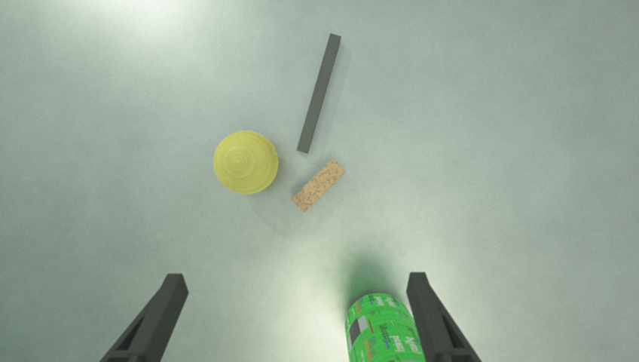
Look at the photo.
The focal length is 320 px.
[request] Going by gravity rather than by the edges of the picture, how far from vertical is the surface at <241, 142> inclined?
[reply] 54°
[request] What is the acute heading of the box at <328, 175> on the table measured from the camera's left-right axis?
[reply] 44°
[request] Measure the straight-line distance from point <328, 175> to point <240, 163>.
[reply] 8.5 cm
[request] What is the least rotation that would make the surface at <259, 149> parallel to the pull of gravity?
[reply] 47°
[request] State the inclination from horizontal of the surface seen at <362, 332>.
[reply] 90°
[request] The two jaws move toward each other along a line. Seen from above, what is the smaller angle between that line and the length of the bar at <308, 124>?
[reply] 73°
